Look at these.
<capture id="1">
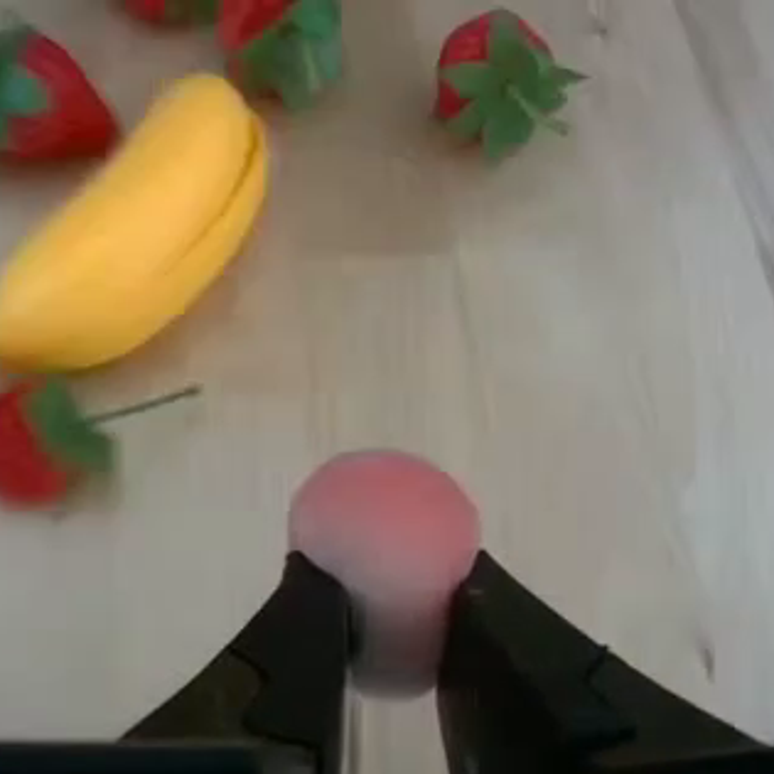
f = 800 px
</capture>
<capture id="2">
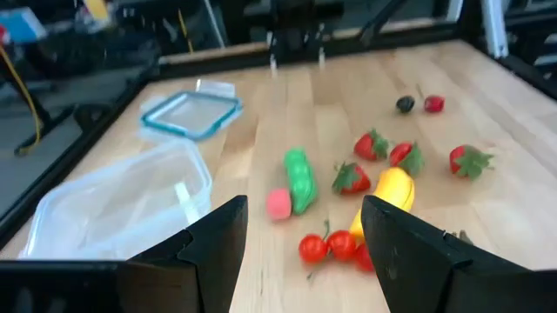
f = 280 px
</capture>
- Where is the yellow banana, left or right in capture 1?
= left
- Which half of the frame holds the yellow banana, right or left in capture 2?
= right
